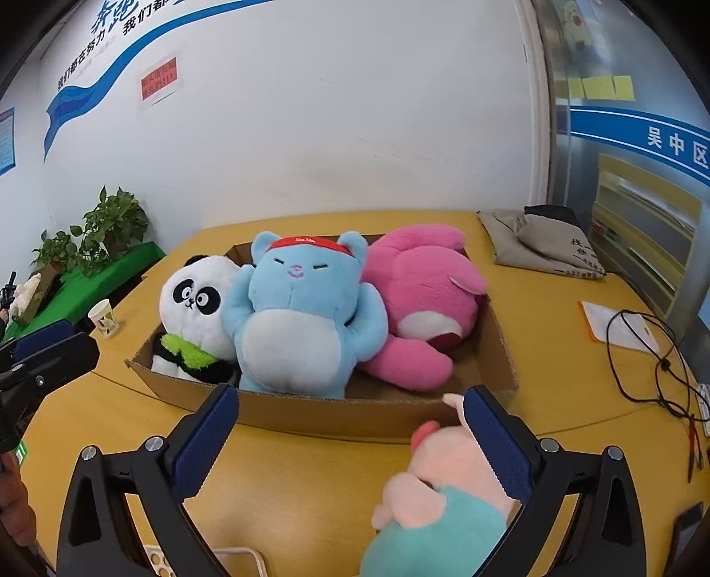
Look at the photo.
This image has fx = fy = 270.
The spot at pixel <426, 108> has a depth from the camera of 64.7 cm.
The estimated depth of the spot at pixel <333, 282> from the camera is 25.2 cm.
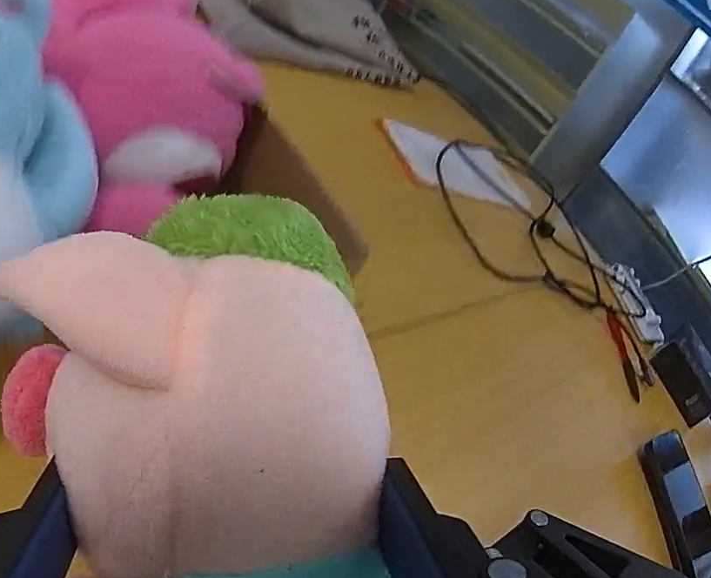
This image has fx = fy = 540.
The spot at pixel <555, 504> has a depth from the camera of 35.3 cm.
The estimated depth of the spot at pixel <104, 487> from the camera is 8.7 cm.
